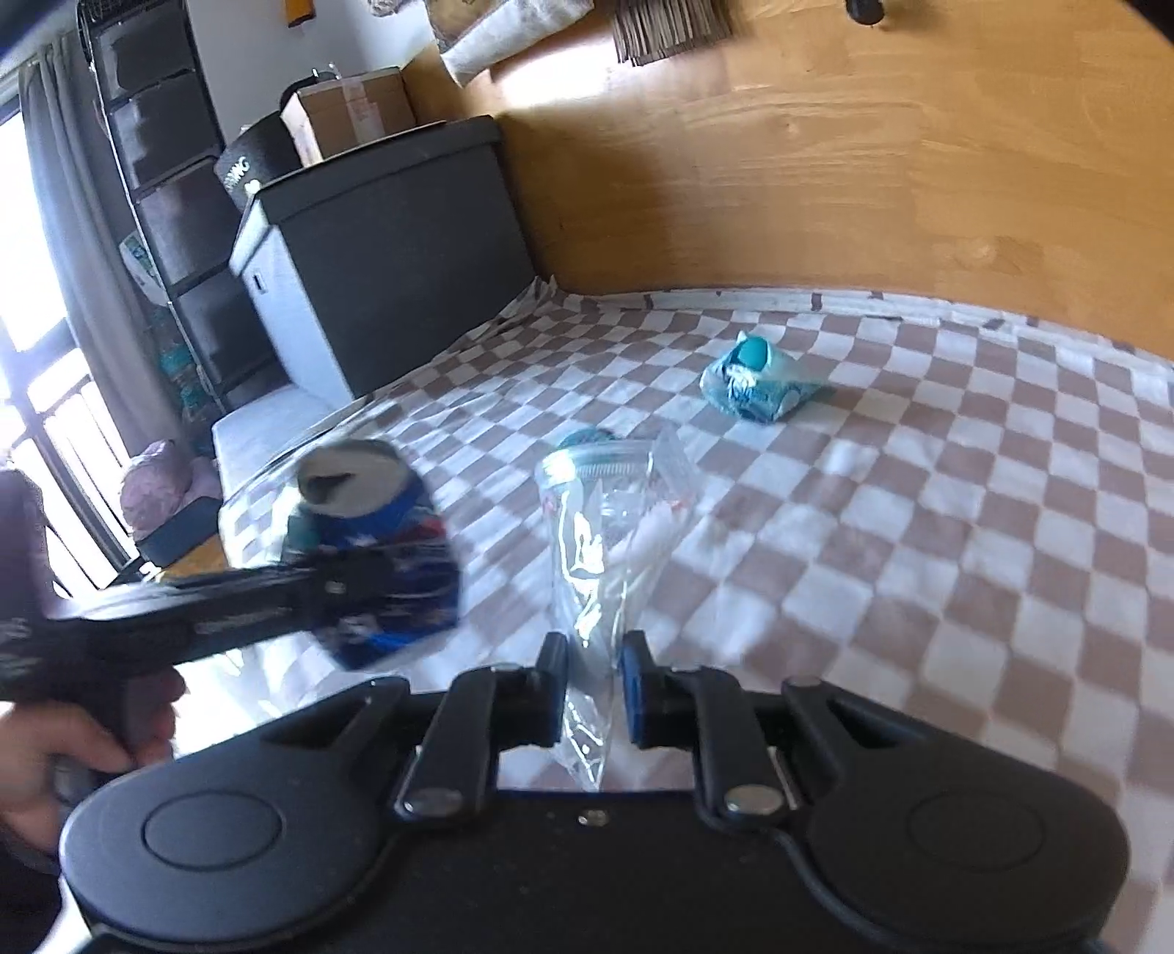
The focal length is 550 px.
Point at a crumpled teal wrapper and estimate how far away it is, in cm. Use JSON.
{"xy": [756, 379], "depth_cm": 36.3}
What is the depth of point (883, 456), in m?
0.33
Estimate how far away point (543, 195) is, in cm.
71.8
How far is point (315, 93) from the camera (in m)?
0.65
